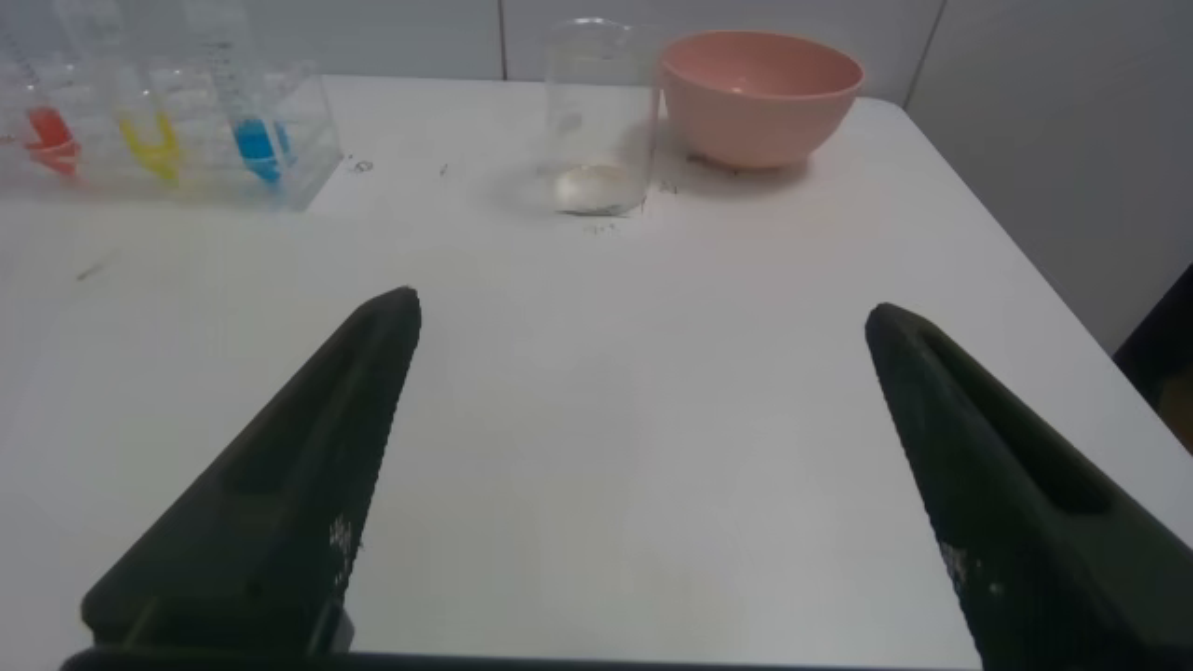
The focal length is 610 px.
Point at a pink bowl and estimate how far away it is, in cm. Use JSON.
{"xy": [742, 75], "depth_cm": 50.5}
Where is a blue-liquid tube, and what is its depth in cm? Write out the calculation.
Position in the image: (243, 94)
Edge pixels: (218, 96), (264, 81)
Apparent size = √((264 − 218)² + (96 − 81)²) = 48 px
Real size ≈ 2.9 cm
Depth = focal length × real size / apparent size = 610 × 2.9 / 48 = 36.9 cm
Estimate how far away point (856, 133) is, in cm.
53.2
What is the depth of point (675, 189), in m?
0.445
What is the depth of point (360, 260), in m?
0.373
